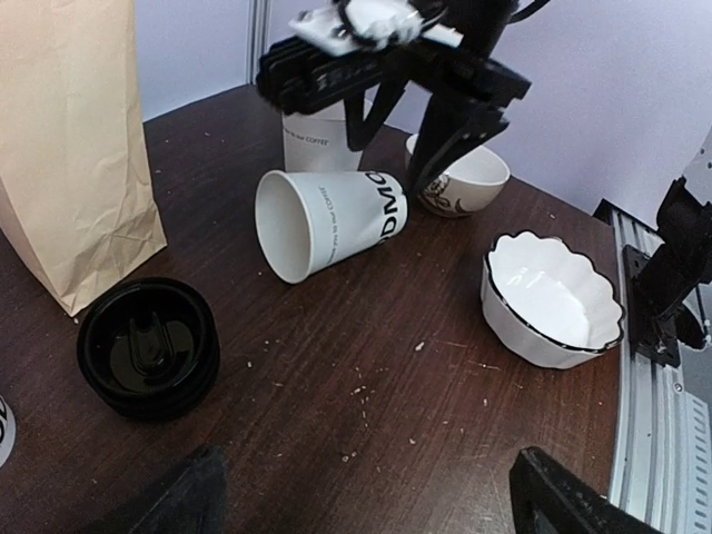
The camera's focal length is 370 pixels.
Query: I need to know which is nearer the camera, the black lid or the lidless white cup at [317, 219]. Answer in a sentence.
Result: The black lid is nearer the lens.
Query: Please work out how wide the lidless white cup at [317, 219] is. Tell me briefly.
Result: 0.072 metres wide.
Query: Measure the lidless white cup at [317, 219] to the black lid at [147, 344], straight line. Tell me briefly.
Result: 0.142 metres or so.
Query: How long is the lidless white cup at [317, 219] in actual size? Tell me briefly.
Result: 0.125 metres or so.
